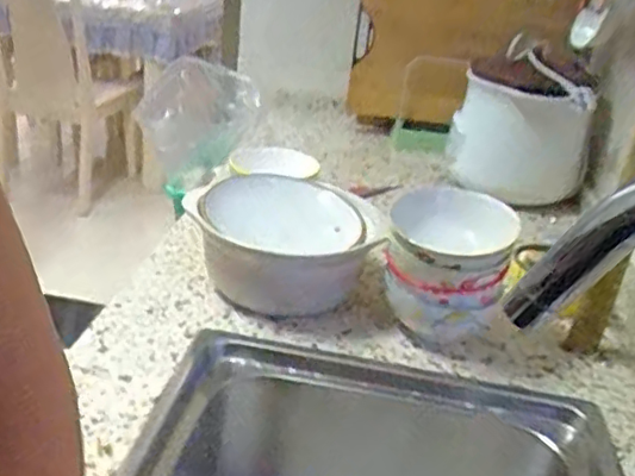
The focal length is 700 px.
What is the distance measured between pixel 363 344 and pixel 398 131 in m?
0.643

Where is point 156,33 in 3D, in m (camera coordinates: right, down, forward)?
(-0.588, -0.747, 2.527)

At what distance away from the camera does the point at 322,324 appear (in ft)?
2.455

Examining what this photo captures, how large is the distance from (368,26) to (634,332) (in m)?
0.768

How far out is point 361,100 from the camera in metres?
1.342

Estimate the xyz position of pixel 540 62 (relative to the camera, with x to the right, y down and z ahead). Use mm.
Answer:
(311, -246, 992)

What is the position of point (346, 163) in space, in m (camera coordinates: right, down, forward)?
(0.050, -0.131, 1.236)

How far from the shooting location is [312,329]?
2.432ft

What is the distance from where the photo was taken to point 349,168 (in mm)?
1230

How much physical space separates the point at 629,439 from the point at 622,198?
1.387 feet

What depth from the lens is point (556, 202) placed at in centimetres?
106.0

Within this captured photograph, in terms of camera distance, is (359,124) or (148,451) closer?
(148,451)

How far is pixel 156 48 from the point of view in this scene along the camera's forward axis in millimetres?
2554

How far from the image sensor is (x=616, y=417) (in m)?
0.678

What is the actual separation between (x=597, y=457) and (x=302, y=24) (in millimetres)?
1088

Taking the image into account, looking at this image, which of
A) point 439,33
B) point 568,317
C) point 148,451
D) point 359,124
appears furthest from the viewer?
point 359,124

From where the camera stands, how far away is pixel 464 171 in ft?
3.744

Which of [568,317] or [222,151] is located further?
[222,151]

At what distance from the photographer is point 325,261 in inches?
30.86

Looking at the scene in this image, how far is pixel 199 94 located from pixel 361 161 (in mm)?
350

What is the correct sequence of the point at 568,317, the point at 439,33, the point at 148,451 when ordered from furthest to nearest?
the point at 439,33 → the point at 568,317 → the point at 148,451

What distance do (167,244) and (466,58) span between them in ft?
1.910

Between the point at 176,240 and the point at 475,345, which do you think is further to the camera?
the point at 176,240
